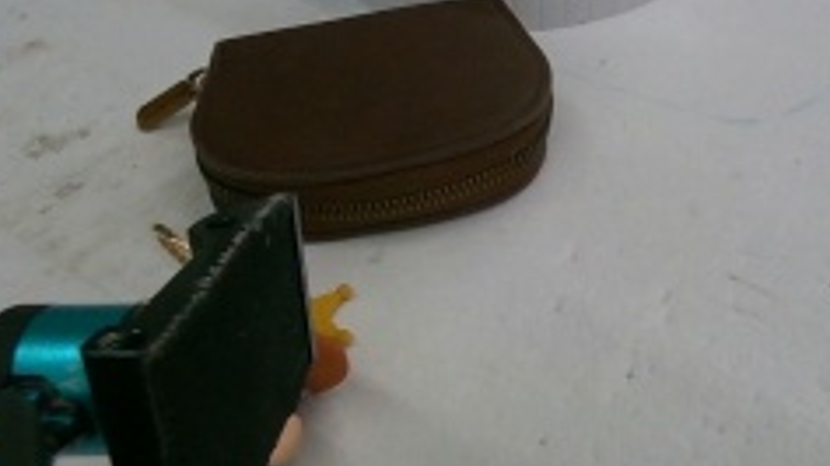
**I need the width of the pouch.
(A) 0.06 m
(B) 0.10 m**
B

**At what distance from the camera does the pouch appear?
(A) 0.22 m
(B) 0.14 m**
A

